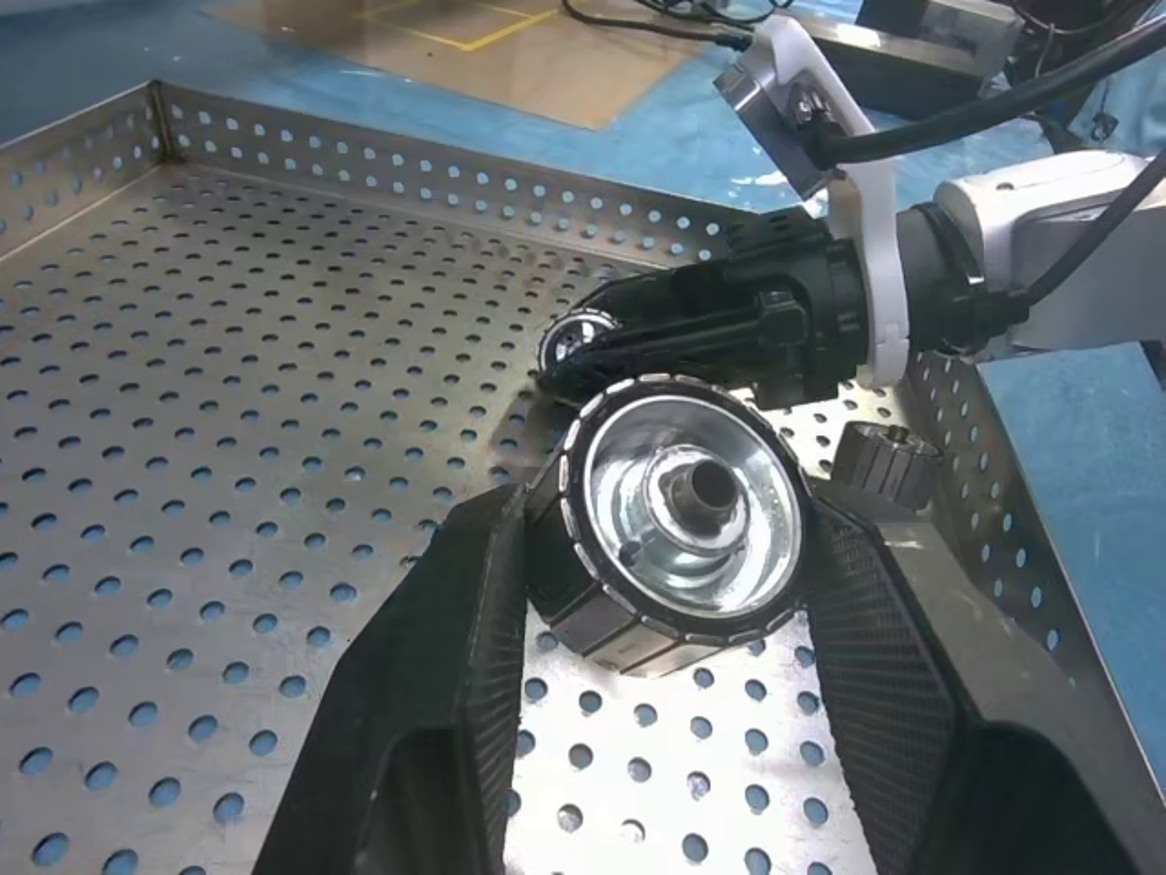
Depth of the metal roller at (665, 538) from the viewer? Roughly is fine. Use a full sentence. The camera sees the metal roller at (665, 538) at a depth of 9 centimeters.
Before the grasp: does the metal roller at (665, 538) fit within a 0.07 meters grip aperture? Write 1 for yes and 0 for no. 1
